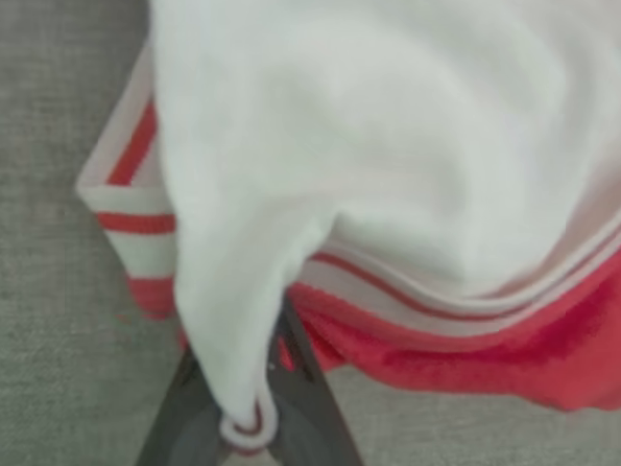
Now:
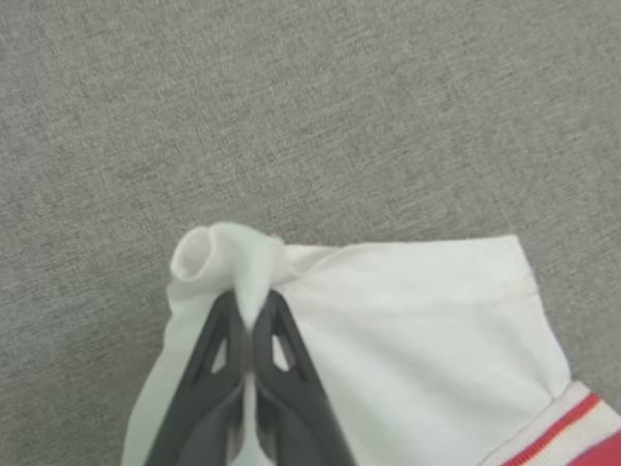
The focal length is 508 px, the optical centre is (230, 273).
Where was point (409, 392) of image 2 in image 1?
out of view
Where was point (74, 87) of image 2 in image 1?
out of view
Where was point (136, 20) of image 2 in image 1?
out of view
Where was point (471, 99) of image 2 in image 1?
out of view
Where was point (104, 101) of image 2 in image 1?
out of view
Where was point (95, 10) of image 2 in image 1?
out of view
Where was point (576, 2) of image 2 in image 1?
out of view
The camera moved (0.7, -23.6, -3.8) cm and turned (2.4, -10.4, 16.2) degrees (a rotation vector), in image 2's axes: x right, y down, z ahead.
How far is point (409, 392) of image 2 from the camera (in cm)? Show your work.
Same point in image 1: out of view, so can't triangulate
Depth by eye ≈ 14.5 cm
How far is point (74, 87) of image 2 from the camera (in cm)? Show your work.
Same point in image 1: out of view, so can't triangulate
Depth by eye ≈ 15.0 cm
